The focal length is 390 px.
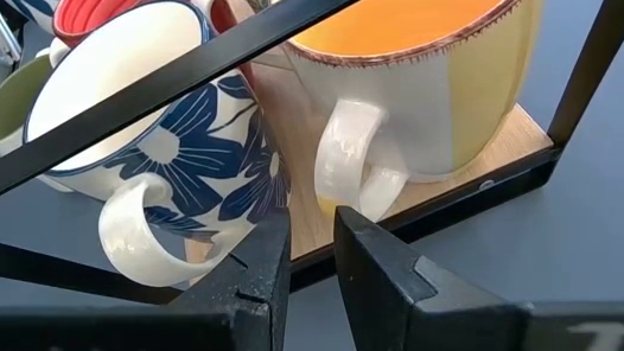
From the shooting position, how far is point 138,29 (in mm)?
167

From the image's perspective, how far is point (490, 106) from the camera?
0.157 meters

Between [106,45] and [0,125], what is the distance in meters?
0.242

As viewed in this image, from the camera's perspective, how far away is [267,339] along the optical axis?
61 mm

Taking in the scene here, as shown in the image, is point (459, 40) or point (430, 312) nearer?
point (430, 312)

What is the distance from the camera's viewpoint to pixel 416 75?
135 mm

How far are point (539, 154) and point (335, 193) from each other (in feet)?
0.429

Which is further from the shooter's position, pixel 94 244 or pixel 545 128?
pixel 94 244

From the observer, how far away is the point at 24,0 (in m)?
0.497

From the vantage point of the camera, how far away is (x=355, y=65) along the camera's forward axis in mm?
135

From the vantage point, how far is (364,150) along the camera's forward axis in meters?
0.147

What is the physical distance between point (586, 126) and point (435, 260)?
0.121 m

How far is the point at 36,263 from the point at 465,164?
0.650 ft

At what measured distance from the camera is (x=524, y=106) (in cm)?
24.8

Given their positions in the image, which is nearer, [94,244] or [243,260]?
[243,260]

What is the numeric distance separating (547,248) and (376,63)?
0.159 metres

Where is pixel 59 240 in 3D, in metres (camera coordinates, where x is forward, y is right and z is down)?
(0.344, -0.236, 0.061)

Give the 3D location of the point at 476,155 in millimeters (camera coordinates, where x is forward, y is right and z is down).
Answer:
(199, 82, -10)

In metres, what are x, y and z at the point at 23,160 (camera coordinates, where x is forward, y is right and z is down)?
(0.104, -0.083, -0.004)

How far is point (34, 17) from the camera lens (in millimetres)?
523

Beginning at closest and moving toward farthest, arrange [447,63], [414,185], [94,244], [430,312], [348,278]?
[430,312]
[348,278]
[447,63]
[414,185]
[94,244]

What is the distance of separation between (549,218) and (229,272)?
0.218 m

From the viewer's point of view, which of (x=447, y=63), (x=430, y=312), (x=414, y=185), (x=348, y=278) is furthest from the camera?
(x=414, y=185)
